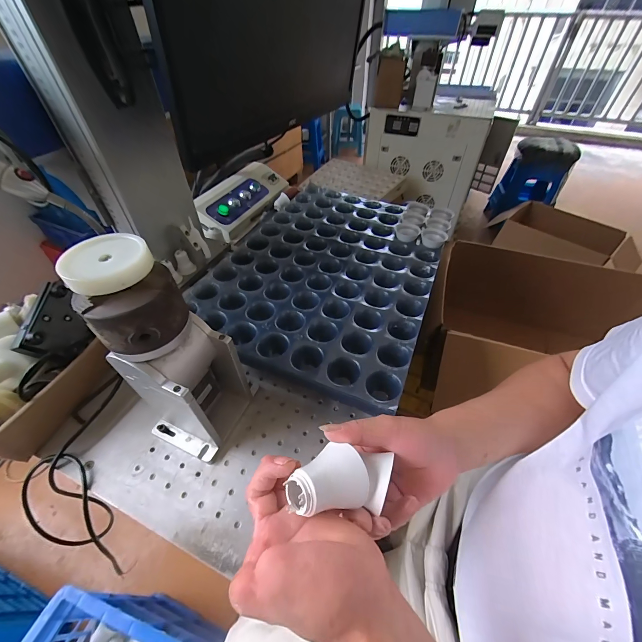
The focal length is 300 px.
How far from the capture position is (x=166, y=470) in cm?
36.9

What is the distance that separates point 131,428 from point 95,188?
35.4cm

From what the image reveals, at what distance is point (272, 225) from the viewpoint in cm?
65.3

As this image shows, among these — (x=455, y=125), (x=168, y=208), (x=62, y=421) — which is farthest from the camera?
(x=455, y=125)

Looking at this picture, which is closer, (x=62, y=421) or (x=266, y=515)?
(x=266, y=515)

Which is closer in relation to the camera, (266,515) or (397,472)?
(266,515)

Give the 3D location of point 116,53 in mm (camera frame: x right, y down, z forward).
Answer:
(-250, -327, 362)

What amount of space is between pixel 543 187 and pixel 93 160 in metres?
2.84

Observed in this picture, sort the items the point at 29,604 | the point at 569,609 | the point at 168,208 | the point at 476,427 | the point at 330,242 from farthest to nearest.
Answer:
the point at 29,604
the point at 330,242
the point at 168,208
the point at 476,427
the point at 569,609

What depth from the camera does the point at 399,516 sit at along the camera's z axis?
0.24 m

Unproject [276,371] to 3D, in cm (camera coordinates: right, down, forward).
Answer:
(-6.1, 6.9, 40.3)

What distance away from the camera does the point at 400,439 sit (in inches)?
9.97

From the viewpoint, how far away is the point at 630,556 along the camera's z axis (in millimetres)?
201

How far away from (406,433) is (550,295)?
0.97 m

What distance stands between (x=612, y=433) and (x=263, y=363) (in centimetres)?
35.8

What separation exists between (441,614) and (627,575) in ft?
0.61

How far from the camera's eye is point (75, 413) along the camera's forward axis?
1.382ft

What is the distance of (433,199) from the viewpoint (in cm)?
200.3

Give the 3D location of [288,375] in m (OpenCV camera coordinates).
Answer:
(-0.044, 0.073, 0.398)

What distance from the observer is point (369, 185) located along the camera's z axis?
6.125ft

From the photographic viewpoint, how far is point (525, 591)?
232mm

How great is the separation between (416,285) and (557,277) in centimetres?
66.4

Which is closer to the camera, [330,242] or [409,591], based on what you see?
[409,591]
